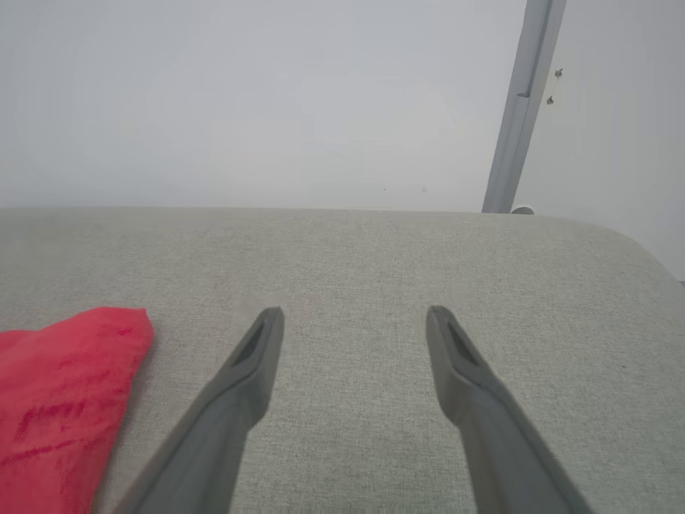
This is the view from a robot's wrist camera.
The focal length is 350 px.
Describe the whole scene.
A grey fabric-covered surface fills most of the view, with a red fabric item at the left edge. Behind it is a pale wall with a grey strip running up it on the right. Two dark gripper fingers reach in from the bottom, with nothing between them.

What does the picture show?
It shows two gripper fingers over a grey fabric surface, with a red fabric item on the left and a pale wall behind.

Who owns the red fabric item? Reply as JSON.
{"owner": null, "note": "can't tell from the photo"}

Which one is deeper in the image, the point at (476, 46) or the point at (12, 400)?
The point at (476, 46).

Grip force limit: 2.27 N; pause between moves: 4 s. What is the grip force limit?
2.27 N

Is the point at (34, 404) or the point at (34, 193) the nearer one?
The point at (34, 404).

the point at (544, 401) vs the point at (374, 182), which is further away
The point at (374, 182).

